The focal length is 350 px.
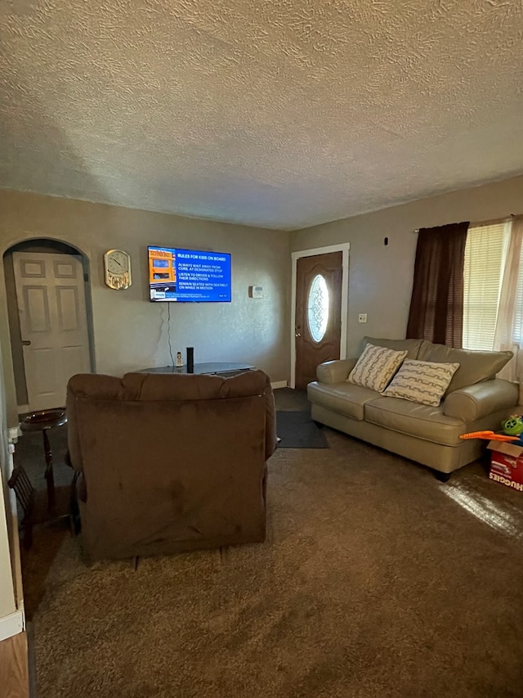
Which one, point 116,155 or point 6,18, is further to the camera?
point 116,155

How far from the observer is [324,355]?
511cm

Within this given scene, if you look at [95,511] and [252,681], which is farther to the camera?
[95,511]

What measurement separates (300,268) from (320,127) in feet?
10.4

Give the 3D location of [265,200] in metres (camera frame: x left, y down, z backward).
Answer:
(-0.04, -1.57, -3.68)

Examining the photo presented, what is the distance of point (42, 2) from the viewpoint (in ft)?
4.06

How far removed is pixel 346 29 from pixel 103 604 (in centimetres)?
264

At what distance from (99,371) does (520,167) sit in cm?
447

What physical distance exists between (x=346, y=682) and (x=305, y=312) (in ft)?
14.6

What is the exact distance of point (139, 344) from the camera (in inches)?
168

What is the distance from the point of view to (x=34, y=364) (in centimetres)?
410

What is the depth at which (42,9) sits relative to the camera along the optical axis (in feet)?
4.16

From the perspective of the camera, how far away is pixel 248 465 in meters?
1.79

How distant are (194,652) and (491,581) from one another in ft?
4.74

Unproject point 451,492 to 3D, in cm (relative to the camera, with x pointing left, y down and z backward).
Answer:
(-138, 104, -253)

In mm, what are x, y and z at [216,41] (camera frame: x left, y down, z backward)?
(183, -1260, -1428)

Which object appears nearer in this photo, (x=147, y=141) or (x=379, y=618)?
(x=379, y=618)

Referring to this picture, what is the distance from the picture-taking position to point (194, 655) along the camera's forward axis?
1356 millimetres

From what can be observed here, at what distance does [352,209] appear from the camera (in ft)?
13.7

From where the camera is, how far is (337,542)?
6.59 ft

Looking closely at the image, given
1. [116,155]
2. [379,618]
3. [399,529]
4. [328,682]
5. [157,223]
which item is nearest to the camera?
[328,682]

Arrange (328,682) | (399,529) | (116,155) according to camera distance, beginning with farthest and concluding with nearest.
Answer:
(116,155)
(399,529)
(328,682)

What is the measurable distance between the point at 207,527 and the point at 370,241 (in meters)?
3.73
